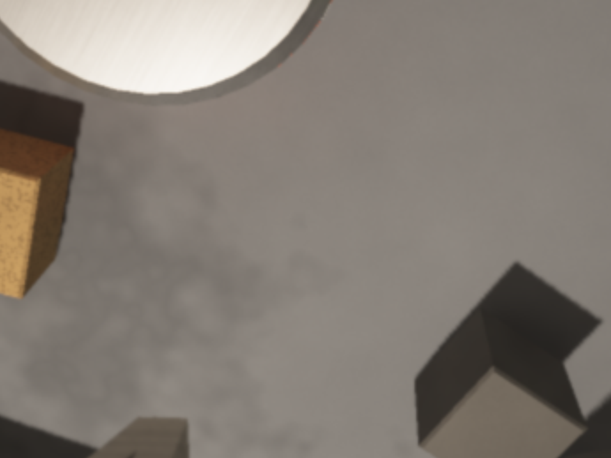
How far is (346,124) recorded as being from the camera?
0.682ft

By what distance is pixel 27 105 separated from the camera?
0.700 feet

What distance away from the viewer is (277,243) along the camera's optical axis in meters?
0.224

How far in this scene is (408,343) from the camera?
9.18 inches

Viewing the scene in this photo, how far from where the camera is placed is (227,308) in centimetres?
23.3

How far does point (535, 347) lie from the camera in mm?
227

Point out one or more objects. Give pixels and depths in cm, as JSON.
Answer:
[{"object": "cube", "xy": [496, 407], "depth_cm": 20.4}]

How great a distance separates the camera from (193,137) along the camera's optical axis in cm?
21.3

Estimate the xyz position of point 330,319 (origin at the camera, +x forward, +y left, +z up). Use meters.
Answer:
(0.232, -0.007, -0.025)

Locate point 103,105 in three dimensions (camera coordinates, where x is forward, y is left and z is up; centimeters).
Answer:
(21.2, 5.2, 3.2)

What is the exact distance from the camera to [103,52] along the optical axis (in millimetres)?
170
